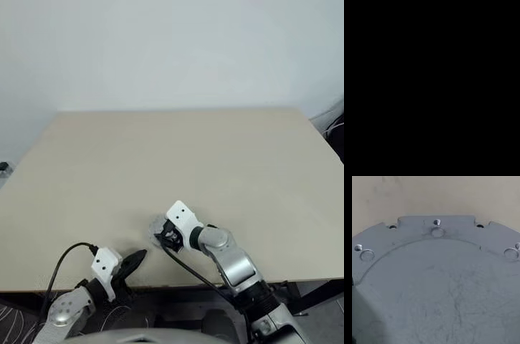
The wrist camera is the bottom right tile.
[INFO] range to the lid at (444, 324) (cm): 8.8
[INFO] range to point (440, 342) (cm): 8.5
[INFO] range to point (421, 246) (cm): 10.2
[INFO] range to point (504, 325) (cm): 8.9
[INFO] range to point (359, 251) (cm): 10.5
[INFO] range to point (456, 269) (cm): 9.8
